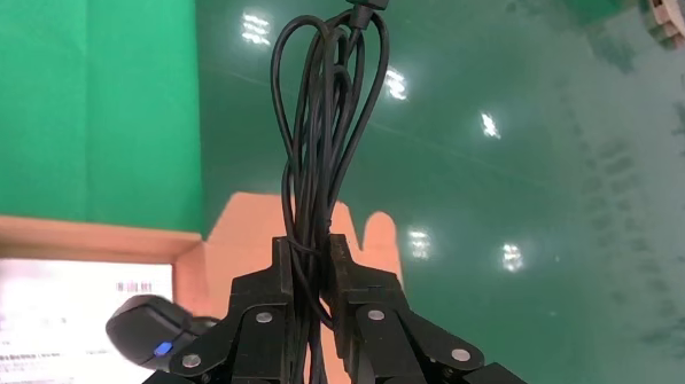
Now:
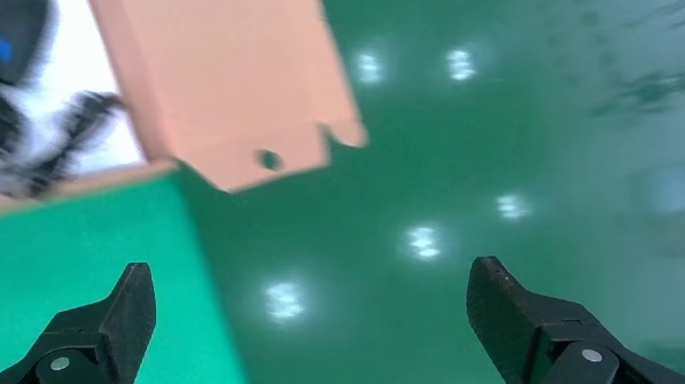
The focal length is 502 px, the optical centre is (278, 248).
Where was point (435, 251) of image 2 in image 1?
out of view
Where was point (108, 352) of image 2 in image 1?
on the gripper
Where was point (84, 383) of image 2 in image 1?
on the gripper
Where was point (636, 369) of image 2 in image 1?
on the gripper
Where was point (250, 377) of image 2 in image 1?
out of view
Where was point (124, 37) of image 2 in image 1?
hidden
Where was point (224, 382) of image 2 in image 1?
out of view
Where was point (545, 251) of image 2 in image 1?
out of view
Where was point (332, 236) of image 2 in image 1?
out of view
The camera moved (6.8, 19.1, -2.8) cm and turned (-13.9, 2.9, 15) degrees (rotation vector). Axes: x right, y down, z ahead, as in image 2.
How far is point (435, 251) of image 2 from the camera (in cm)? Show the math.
In image 1: out of view, so can't triangulate
Depth by eye: about 70.0 cm
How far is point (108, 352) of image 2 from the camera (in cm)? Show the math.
In image 1: it moves with the camera, so can't triangulate
Depth by eye: about 11.3 cm
